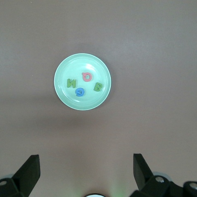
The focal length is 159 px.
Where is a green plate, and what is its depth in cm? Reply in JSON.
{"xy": [63, 92], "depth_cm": 57.1}
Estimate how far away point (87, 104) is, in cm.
57.7
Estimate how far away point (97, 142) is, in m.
0.62
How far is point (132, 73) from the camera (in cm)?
56.9
